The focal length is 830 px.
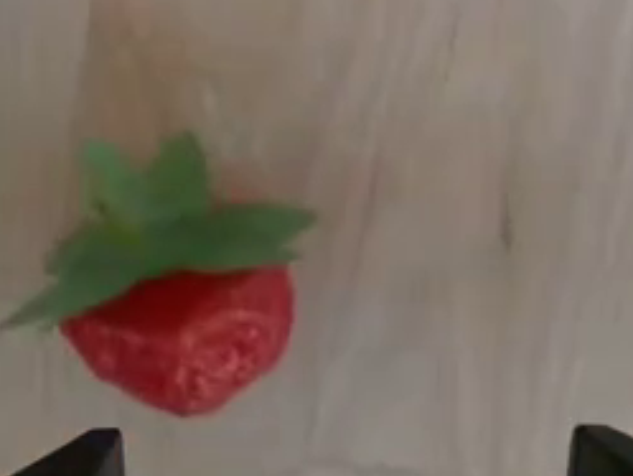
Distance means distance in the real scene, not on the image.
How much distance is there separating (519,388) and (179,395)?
65mm

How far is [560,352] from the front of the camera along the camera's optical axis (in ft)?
0.482

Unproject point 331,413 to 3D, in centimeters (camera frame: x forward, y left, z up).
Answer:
(14.5, -0.3, -3.1)

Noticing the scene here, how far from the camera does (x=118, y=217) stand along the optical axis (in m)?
0.127

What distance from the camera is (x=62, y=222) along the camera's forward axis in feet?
0.421

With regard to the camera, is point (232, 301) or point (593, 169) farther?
point (593, 169)

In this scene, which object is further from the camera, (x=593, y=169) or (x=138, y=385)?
(x=593, y=169)

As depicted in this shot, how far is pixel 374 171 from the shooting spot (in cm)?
13.3

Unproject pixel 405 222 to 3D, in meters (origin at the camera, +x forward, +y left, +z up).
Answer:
(0.136, -0.014, 0.002)

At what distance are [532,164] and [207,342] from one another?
2.37 inches

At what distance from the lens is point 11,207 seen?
0.416ft

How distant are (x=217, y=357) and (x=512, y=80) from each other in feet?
0.204

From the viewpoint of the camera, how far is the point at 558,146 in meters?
0.136

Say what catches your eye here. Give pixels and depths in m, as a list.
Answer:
- small red strawberry [179,304]: 0.115 m

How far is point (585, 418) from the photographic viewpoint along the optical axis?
15.2 centimetres

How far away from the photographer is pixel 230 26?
12.4 cm

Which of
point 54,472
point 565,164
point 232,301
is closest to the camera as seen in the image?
point 54,472
